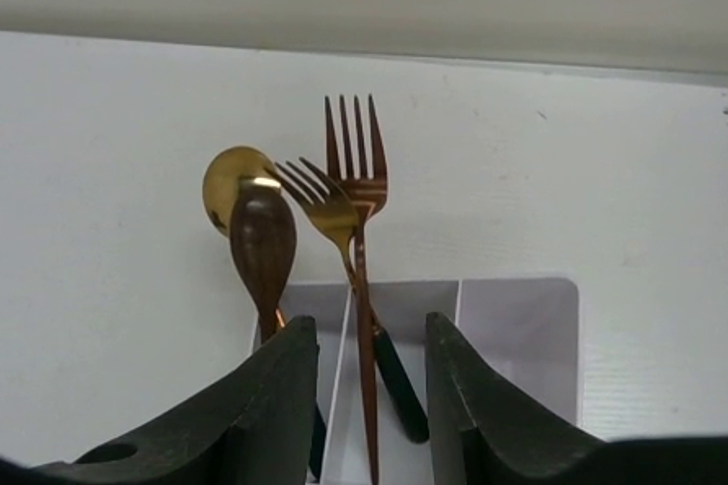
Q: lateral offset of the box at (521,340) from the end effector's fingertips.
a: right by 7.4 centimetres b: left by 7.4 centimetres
a: right by 7.4 centimetres
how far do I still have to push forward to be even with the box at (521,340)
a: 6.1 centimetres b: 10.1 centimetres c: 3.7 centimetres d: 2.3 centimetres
b: 10.1 centimetres
